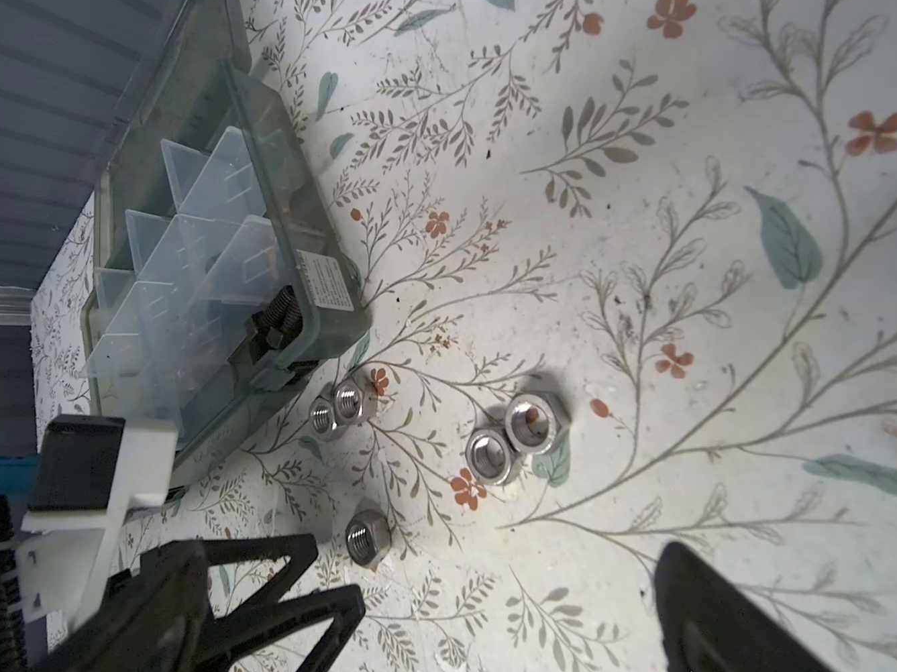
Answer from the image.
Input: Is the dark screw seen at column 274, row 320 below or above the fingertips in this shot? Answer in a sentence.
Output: In the shot, the dark screw seen at column 274, row 320 is above the fingertips.
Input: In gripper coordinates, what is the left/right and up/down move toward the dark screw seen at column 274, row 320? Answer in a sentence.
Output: You'd move 98 millimetres to the left and 51 millimetres down.
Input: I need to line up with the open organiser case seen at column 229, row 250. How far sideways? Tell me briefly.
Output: Roughly 108 millimetres to the left.
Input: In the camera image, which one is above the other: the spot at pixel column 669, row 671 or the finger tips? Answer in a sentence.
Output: The finger tips appear above the spot at pixel column 669, row 671 in the camera image.
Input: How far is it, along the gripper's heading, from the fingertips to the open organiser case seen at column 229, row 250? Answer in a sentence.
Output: I'd say 174 millimetres.
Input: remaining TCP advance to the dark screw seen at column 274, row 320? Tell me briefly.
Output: 198 millimetres ahead.
